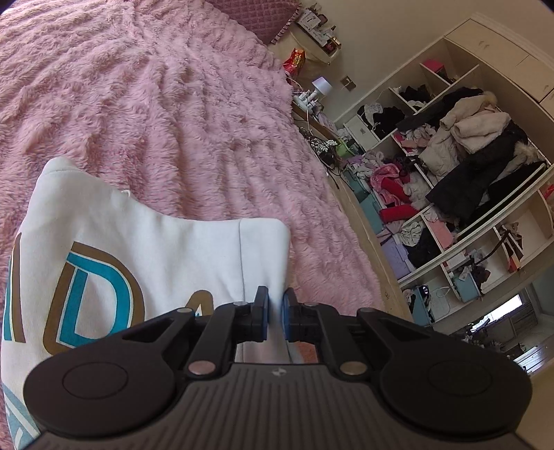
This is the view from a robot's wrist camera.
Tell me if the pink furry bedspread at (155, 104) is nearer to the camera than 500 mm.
Yes.
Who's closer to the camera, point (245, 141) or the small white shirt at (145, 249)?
Comparing point (245, 141) with the small white shirt at (145, 249), the nearer to the camera is the small white shirt at (145, 249).
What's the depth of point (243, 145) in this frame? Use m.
In camera coordinates, point (243, 145) has a depth of 0.518 m.
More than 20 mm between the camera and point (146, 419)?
Yes.
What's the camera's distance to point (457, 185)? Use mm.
The range from the camera to point (457, 185) is 1523 mm.
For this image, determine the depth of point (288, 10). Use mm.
From where the picture was taken, point (288, 10) is about 1268 mm away.
